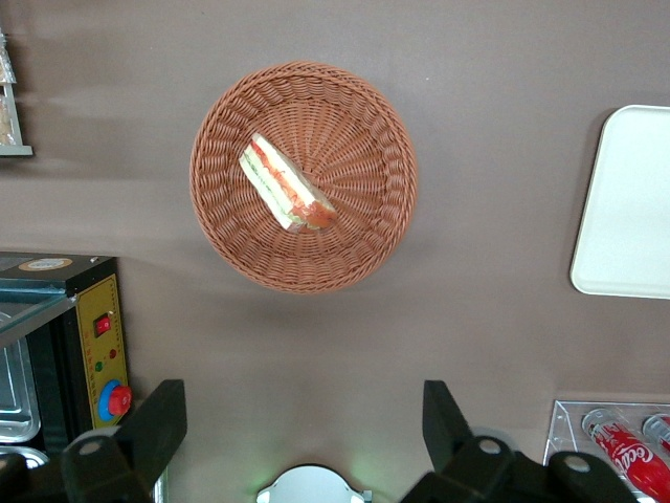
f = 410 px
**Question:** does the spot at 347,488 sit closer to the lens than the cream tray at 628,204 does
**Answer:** No

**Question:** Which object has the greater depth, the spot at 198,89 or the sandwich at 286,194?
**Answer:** The spot at 198,89

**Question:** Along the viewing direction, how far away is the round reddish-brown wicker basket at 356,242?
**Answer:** 57.6 cm

